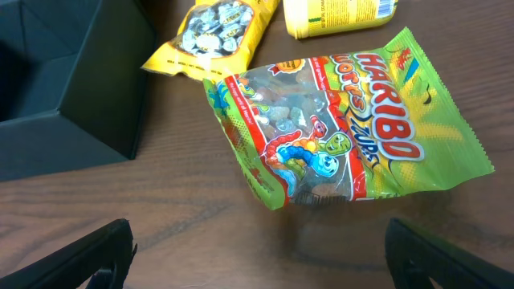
* **width of the green packet seen at 347,128 in scene:** 13.6 centimeters
* **the green packet seen at 347,128 depth value:** 17.5 centimeters
